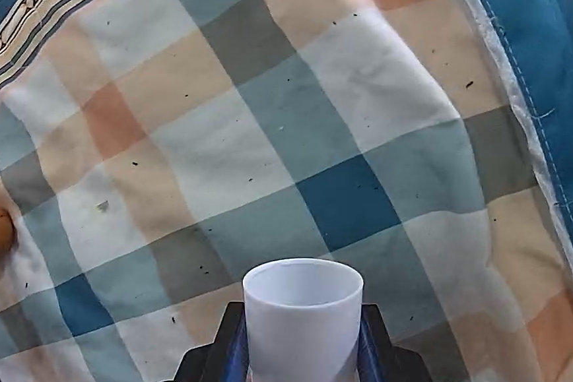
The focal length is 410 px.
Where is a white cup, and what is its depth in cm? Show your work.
Pixel: (313, 365)
Opposite edges: (247, 342), (356, 342)
Apparent span = 356 - 247 = 109 px
True span ~ 2.9 cm
Depth = focal length * true span / apparent span = 410 * 2.9 / 109 = 10.9 cm
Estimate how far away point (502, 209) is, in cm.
12.7
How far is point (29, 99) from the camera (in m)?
0.172
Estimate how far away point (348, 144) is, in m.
0.145
